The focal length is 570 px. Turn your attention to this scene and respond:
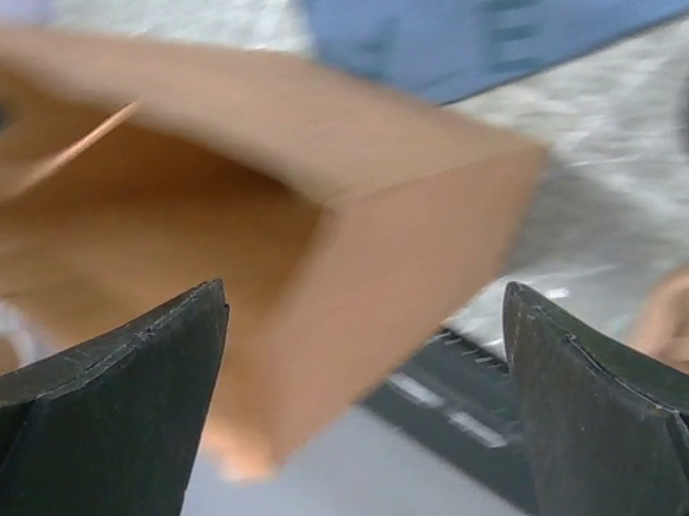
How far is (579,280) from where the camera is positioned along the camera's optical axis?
43.7 centimetres

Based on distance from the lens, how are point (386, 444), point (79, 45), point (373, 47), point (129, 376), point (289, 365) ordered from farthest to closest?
point (386, 444) → point (373, 47) → point (79, 45) → point (289, 365) → point (129, 376)

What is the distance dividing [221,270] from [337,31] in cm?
26.6

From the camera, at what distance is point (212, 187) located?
1.465ft

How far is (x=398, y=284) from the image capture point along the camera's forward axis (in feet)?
0.927

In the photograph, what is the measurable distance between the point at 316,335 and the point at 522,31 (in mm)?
307

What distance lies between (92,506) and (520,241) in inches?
16.25

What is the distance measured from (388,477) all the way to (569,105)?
394mm

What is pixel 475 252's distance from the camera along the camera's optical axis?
1.219ft

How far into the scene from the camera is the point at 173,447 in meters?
0.118

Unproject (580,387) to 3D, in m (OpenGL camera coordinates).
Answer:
(0.038, -0.021, -0.089)

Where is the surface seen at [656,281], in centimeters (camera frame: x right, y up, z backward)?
(23.0, -1.8, -40.7)

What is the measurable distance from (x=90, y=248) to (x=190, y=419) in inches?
9.33

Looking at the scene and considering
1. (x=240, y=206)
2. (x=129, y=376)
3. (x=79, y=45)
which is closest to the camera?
(x=129, y=376)

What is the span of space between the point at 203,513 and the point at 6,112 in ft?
1.962

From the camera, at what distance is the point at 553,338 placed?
104 mm

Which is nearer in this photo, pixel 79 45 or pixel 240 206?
pixel 79 45

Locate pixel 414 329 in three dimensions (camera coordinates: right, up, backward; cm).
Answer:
(4.1, -4.1, -33.2)

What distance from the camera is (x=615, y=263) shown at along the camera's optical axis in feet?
1.377

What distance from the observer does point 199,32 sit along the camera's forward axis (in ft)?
1.935

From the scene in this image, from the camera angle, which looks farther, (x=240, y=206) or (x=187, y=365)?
(x=240, y=206)

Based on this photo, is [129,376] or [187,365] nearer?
[129,376]

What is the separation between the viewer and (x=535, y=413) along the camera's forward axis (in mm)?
118
